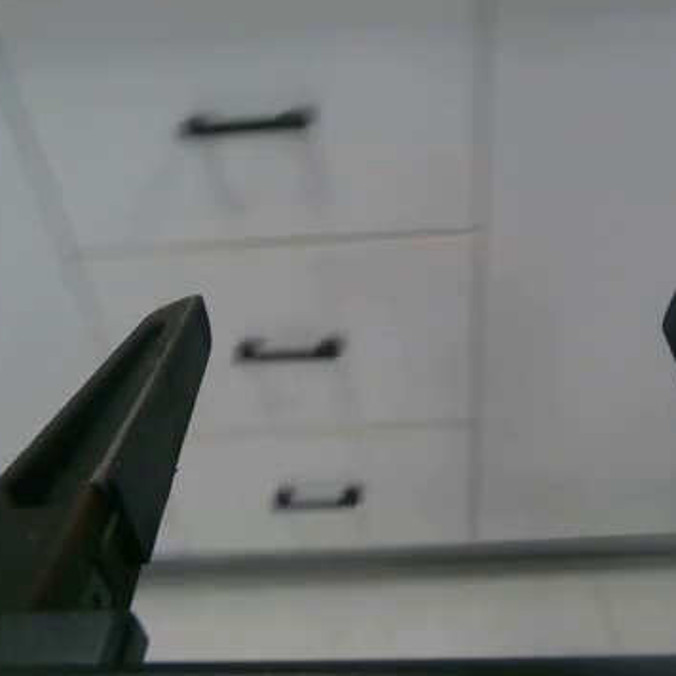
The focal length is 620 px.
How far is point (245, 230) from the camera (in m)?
0.553
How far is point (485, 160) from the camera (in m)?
0.520
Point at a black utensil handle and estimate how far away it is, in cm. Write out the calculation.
Pixel: (310, 498)
Edges: (274, 498), (361, 496)
Apparent size = √((361 - 274)² + (498 - 496)²) = 87 px
Real size ≈ 10.5 cm
Distance = focal length × real size / apparent size = 620 × 10.5 / 87 = 74.8 cm
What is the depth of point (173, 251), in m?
0.563
